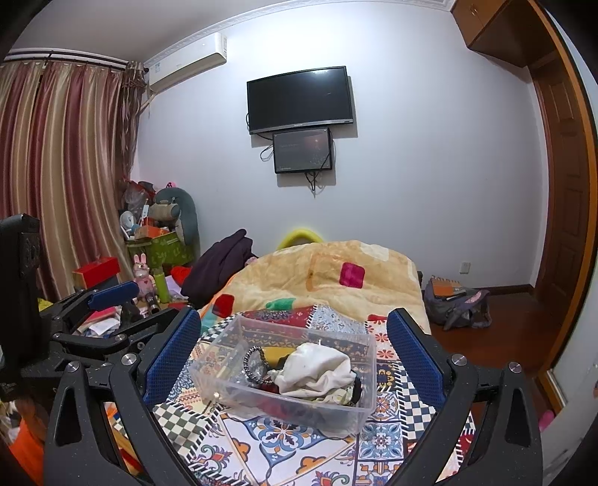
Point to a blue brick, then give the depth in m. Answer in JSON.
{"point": null, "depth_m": null}

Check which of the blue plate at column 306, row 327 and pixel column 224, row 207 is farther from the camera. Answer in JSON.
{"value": null}

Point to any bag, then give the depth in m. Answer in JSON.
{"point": [456, 303], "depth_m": 1.11}

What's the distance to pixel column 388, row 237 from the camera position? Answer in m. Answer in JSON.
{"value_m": 1.52}

